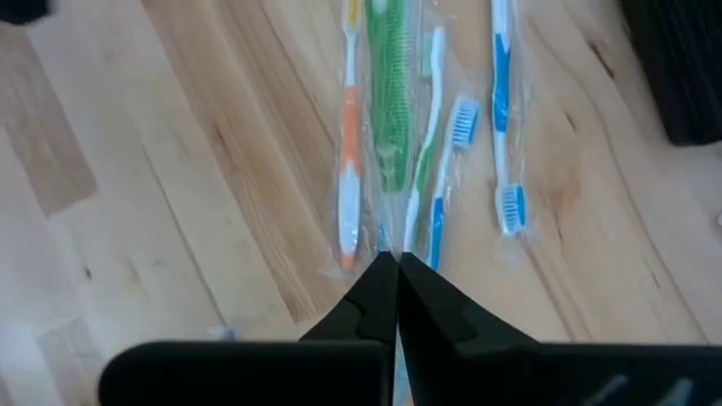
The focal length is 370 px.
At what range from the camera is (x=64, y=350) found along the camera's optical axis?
257mm

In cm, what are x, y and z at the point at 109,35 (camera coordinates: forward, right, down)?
(26.1, -18.0, -12.1)

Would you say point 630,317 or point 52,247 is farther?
point 52,247

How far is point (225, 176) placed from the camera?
25.0 cm

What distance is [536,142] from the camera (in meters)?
0.23

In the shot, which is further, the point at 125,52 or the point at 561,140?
the point at 125,52

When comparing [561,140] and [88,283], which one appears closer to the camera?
[561,140]

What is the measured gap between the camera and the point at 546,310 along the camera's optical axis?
0.23 meters

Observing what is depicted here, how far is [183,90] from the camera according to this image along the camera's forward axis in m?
0.26

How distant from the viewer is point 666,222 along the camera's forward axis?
0.22 metres

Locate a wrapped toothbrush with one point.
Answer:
[392, 125]

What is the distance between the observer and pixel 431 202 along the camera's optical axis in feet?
0.77

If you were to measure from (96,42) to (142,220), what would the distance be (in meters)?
0.13

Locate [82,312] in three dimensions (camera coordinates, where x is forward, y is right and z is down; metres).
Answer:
(0.256, -0.196, 0.077)

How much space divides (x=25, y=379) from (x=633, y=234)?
421 millimetres

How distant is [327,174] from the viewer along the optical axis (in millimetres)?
244

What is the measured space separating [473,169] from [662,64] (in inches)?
4.91

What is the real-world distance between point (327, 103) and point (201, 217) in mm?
116
